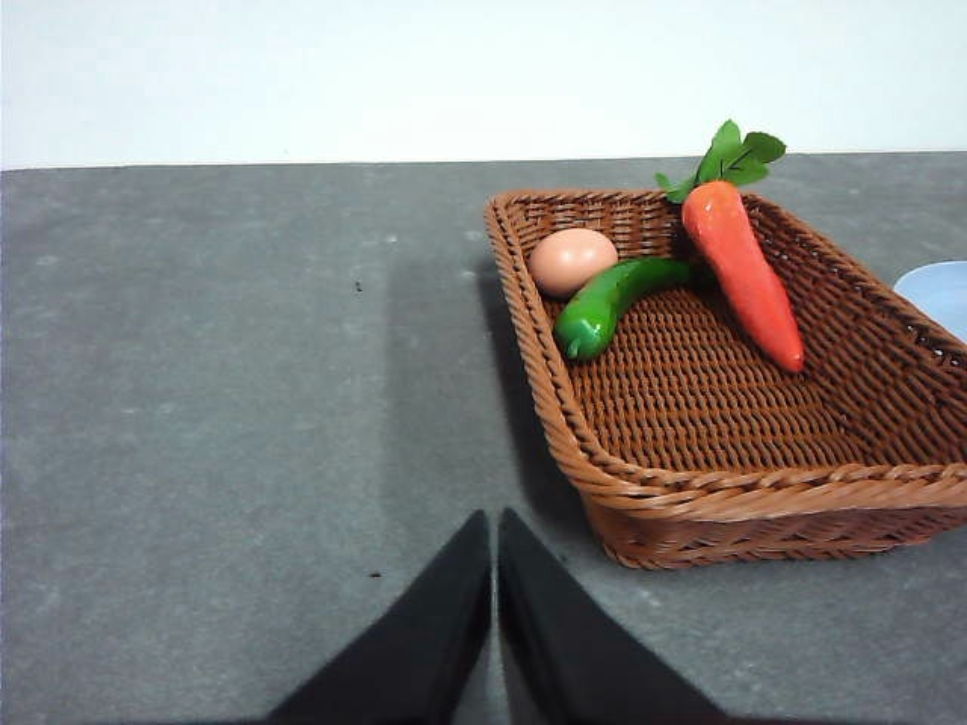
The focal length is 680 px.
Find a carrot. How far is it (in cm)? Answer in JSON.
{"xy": [713, 212], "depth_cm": 42.3}
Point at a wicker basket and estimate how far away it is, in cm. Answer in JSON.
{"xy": [703, 453], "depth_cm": 31.8}
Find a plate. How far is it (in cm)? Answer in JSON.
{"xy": [934, 287], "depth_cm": 45.0}
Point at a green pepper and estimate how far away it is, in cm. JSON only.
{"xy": [585, 325], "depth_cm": 35.7}
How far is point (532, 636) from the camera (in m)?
0.08
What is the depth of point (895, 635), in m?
0.25
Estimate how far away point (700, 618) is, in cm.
25.5
